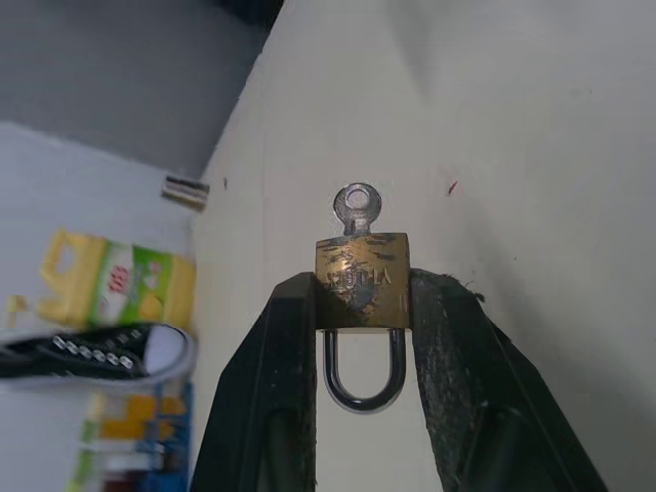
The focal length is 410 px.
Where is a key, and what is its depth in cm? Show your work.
Position in the image: (357, 210)
Opposite edges: (333, 209), (380, 209)
Span in the image = 380 - 333 = 47 px
True span ~ 1.2 cm
Distance = focal length * true span / span in the image = 410 * 1.2 / 47 = 10.5 cm
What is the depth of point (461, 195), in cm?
19.0
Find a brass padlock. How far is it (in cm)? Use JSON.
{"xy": [361, 279], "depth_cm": 9.4}
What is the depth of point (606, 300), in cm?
12.5
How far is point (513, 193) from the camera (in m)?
0.165
